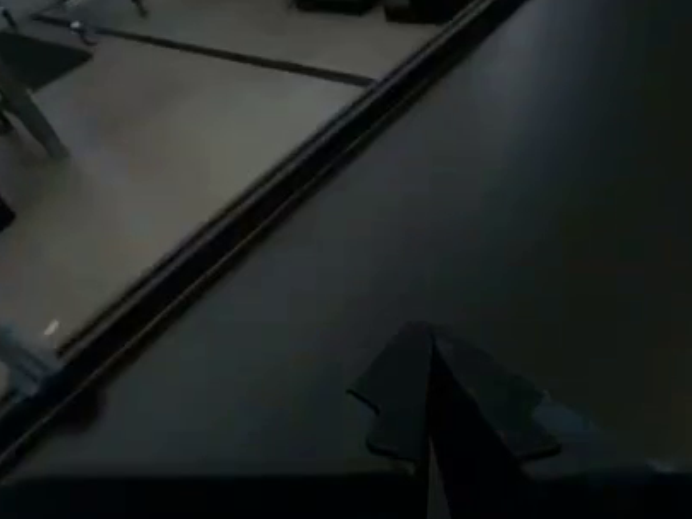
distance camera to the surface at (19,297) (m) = 1.846
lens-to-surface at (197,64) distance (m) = 2.850
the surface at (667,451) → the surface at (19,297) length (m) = 2.014
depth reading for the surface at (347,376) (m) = 0.292
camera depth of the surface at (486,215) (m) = 0.349
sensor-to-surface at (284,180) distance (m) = 0.409
